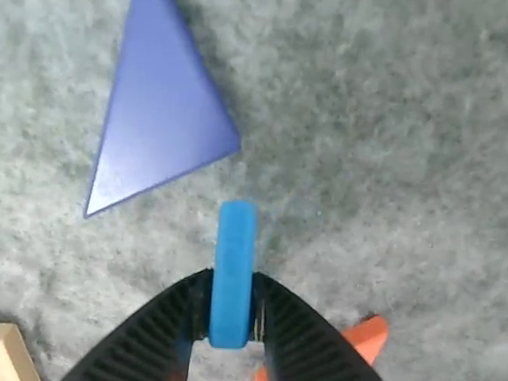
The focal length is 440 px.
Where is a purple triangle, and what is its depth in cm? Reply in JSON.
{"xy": [168, 127], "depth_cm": 11.1}
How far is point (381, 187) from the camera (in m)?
0.13
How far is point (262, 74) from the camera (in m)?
0.11
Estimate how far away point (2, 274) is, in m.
0.14
